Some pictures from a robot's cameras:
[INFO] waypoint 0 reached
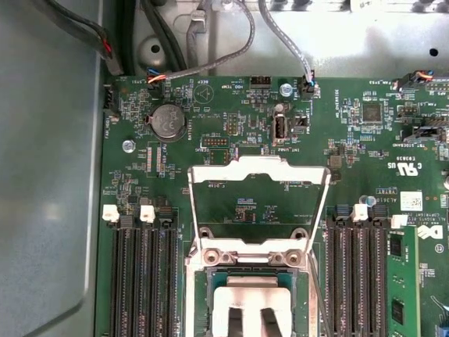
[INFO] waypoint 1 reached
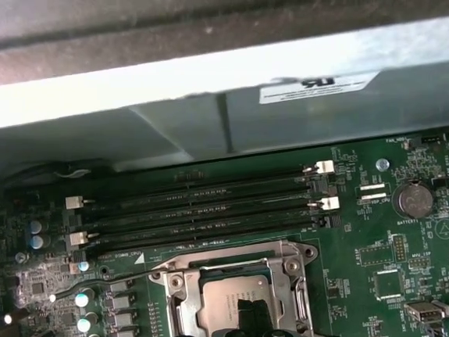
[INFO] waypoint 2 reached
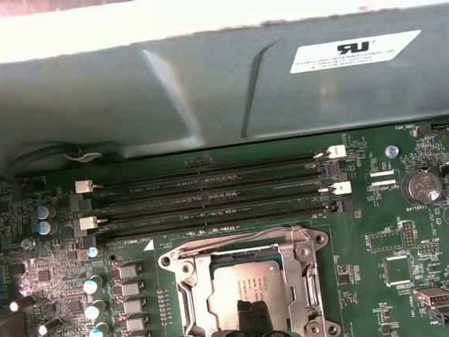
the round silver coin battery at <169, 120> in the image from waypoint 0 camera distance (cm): 18
